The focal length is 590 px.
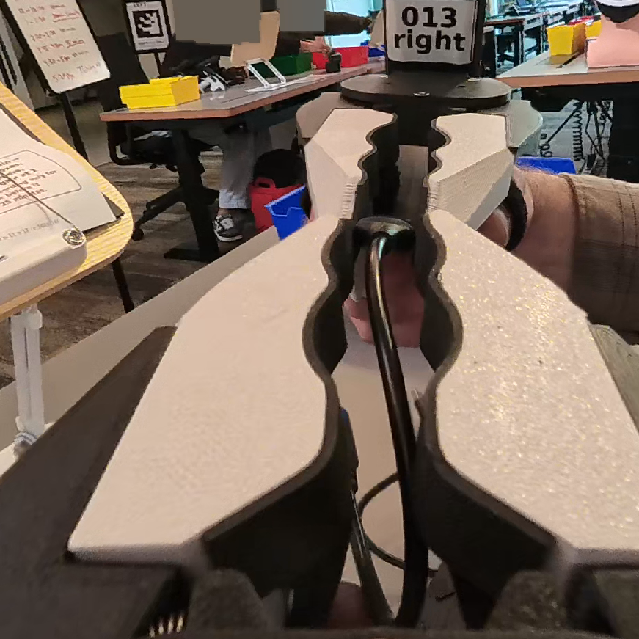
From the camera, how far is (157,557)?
0.220ft

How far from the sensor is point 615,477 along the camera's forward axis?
0.07m

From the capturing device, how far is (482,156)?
0.555ft

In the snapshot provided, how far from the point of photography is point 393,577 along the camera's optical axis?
1.097 ft

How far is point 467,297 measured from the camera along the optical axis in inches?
3.82

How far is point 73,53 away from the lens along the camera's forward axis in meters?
1.64

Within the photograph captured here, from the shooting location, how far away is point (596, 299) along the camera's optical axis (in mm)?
301

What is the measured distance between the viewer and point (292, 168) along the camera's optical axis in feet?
9.90

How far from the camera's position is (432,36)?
249 millimetres

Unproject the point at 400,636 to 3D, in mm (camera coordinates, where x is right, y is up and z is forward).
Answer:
(8, -28, 55)
